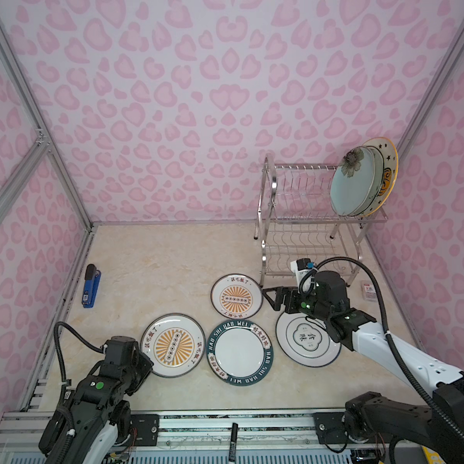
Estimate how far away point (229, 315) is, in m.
0.949
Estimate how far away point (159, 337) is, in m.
0.908
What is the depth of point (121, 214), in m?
1.238
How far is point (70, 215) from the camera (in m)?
1.146
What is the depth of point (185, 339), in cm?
90.4
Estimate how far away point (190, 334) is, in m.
0.913
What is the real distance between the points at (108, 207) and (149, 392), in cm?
74.4
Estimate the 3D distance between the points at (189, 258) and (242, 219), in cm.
30.5
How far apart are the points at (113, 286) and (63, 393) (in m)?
0.442
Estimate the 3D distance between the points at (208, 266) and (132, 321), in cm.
33.1
